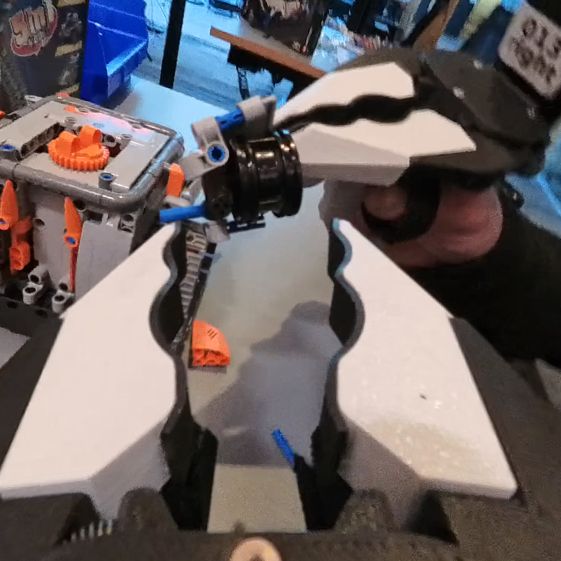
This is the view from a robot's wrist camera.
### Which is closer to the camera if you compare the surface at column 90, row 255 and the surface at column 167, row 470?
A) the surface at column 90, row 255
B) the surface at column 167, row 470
B) the surface at column 167, row 470

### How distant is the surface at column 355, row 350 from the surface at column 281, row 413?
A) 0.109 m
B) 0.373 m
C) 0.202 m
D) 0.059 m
C) 0.202 m

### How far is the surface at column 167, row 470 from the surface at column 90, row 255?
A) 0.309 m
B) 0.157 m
B) 0.157 m

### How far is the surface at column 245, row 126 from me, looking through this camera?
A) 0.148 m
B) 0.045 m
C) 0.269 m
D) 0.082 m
A) 0.148 m

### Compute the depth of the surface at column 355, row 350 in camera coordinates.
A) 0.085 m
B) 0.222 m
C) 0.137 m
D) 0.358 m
A) 0.085 m

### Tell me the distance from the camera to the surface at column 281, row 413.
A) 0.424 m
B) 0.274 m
B) 0.274 m

